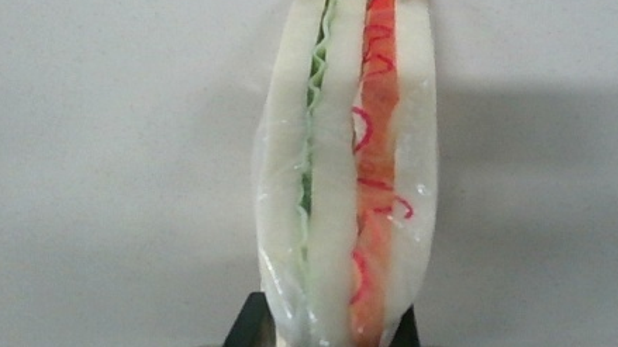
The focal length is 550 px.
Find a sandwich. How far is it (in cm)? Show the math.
Pixel: (349, 208)
Edges: (255, 226), (434, 226)
Size in pixels = 434 - 255 = 179 px
Physical size: about 4.5 cm
Depth = focal length * physical size / size in pixels = 550 * 4.5 / 179 = 13.8 cm
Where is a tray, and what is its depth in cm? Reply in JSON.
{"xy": [86, 83], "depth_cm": 20.5}
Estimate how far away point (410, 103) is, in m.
0.151
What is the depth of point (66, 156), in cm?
21.2
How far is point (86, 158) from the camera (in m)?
0.212
